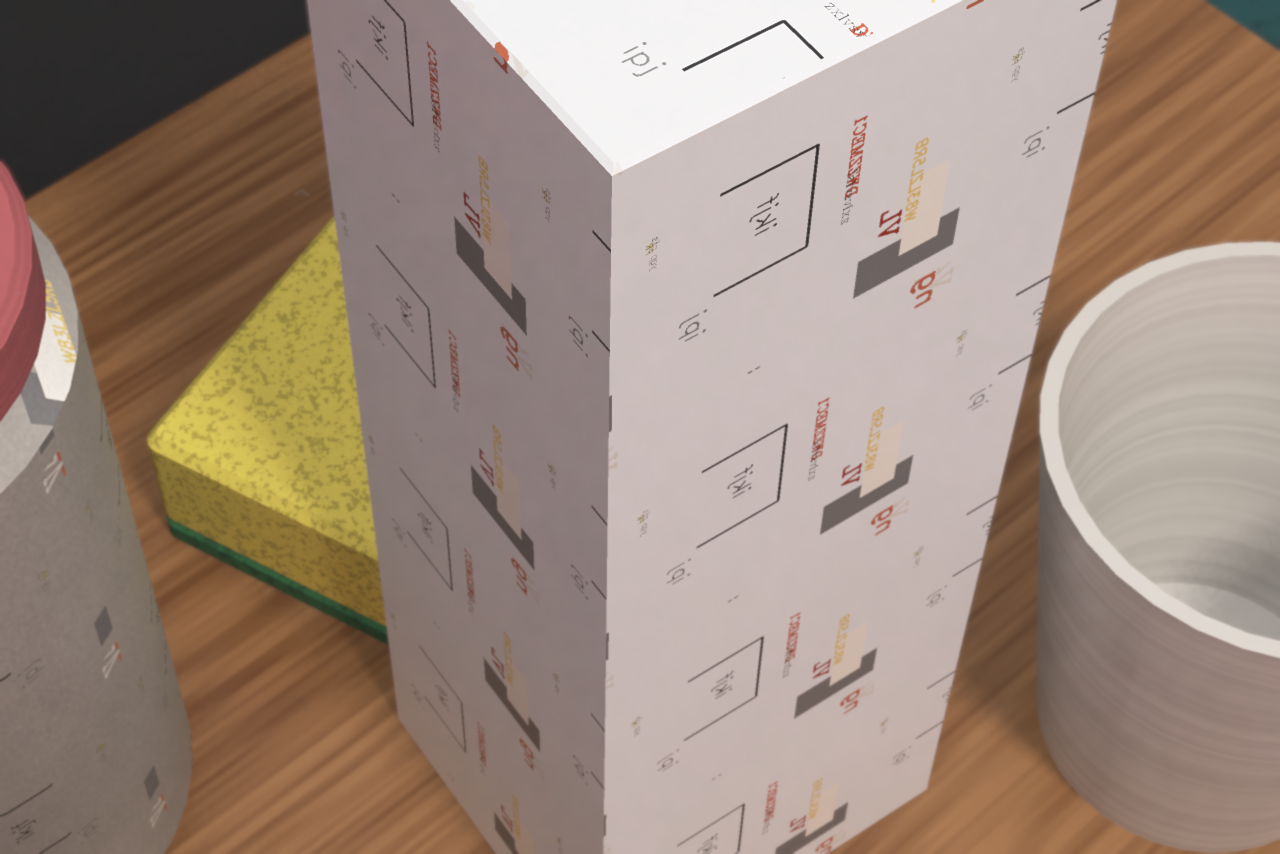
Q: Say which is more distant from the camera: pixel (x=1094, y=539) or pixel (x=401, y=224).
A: Pixel (x=1094, y=539)
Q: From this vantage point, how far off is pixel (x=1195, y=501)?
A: 45.5 cm
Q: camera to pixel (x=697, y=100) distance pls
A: 25.5 cm
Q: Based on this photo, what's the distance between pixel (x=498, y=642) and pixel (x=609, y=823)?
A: 3.3 cm
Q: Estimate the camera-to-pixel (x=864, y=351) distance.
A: 31.0 cm
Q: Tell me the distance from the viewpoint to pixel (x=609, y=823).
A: 36.8 cm
